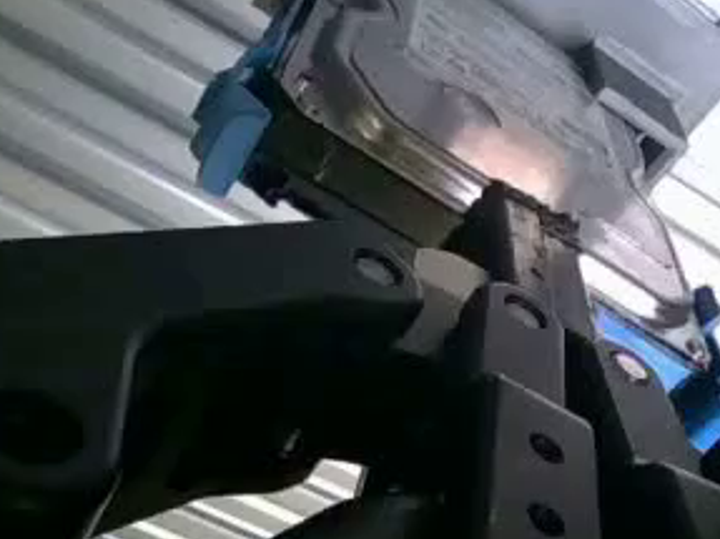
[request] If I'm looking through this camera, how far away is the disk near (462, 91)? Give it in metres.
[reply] 0.21 m
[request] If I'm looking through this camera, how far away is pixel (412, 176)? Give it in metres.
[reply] 0.18 m
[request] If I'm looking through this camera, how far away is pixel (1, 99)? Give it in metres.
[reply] 0.35 m
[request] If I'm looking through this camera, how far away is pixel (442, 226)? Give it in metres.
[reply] 0.18 m
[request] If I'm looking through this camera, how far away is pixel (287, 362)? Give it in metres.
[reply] 0.10 m
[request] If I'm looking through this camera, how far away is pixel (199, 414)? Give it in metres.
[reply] 0.10 m
